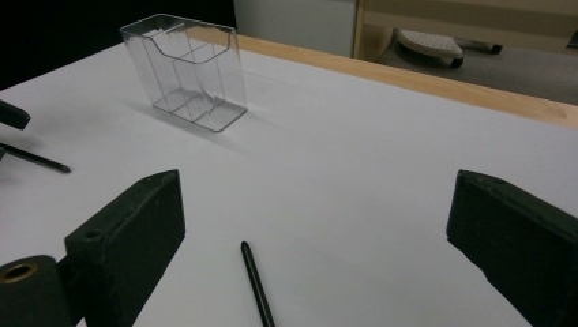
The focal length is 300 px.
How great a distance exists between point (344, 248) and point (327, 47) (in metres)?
1.470

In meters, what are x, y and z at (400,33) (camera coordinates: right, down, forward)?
(0.684, -0.795, 1.790)

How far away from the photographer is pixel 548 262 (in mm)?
66

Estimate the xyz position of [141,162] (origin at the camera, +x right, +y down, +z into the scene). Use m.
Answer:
(-0.156, -0.001, 0.313)

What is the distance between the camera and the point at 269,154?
312mm

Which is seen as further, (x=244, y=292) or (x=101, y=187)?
(x=101, y=187)

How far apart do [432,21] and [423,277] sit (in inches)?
53.02

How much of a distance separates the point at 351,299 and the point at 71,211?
10.02 inches

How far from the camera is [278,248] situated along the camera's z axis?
232mm

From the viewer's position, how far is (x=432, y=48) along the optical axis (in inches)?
64.61

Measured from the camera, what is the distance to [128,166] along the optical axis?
30.9 cm

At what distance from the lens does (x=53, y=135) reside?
0.356 metres

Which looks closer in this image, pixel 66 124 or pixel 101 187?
pixel 101 187

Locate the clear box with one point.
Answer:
(184,72)

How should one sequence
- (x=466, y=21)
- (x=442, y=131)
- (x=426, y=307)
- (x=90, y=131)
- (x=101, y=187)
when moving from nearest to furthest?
(x=426, y=307) < (x=101, y=187) < (x=442, y=131) < (x=90, y=131) < (x=466, y=21)

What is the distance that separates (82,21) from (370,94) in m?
1.039

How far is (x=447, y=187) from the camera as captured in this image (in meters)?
0.269

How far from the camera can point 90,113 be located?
0.388 meters
